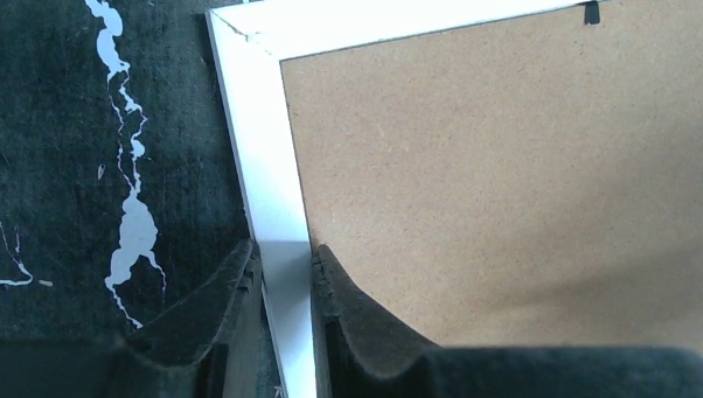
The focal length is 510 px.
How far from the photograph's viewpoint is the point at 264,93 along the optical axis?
0.138 m

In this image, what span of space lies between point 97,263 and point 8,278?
0.96 inches

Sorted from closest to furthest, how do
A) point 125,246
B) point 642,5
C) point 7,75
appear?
1. point 7,75
2. point 125,246
3. point 642,5

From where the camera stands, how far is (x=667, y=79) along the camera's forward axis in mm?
178

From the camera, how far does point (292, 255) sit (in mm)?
153

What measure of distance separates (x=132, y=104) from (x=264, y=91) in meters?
0.036

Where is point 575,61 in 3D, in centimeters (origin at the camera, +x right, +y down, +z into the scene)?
(6.9, -4.3, 16.5)

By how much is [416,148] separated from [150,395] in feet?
0.413

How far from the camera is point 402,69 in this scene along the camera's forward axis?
14.8 centimetres

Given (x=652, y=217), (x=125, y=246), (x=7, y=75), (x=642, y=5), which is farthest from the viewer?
(x=652, y=217)

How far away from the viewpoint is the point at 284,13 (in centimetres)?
13.4

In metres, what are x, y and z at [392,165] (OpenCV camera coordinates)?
(0.012, -0.010, 0.155)

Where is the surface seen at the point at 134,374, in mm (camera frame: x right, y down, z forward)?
(-16, 13, 36)

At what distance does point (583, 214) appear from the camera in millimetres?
183

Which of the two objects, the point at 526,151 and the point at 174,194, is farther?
the point at 526,151

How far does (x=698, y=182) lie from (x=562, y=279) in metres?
0.061

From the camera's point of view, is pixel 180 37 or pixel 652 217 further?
pixel 652 217

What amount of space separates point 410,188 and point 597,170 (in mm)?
68

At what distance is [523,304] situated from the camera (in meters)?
0.185

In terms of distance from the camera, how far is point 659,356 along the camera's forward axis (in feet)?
0.121

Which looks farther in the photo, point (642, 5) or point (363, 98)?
point (642, 5)

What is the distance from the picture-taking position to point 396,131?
0.153 metres

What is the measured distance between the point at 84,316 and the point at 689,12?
21.3 cm
